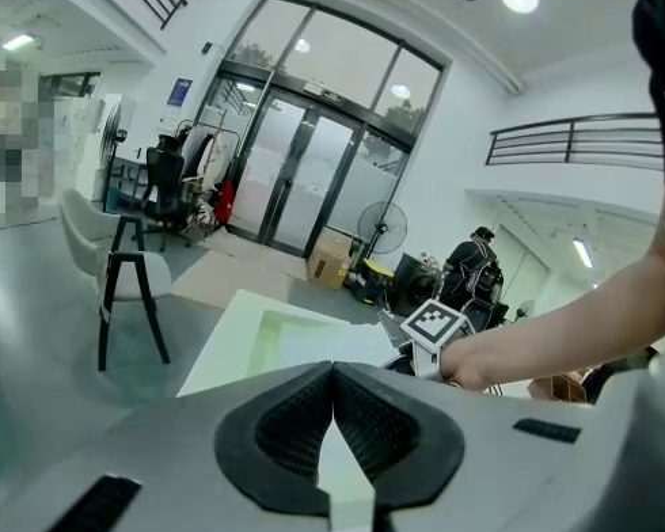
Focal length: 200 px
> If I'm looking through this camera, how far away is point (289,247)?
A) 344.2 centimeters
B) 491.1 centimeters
A) 344.2 centimeters
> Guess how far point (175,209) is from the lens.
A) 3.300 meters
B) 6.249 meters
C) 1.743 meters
C) 1.743 meters
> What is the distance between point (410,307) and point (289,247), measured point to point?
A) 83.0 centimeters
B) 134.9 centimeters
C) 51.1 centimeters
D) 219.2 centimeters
D) 219.2 centimeters
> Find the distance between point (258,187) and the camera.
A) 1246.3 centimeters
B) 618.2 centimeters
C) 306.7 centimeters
C) 306.7 centimeters
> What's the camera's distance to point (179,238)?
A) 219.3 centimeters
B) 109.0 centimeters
A) 219.3 centimeters
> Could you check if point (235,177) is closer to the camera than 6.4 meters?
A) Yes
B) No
A) Yes
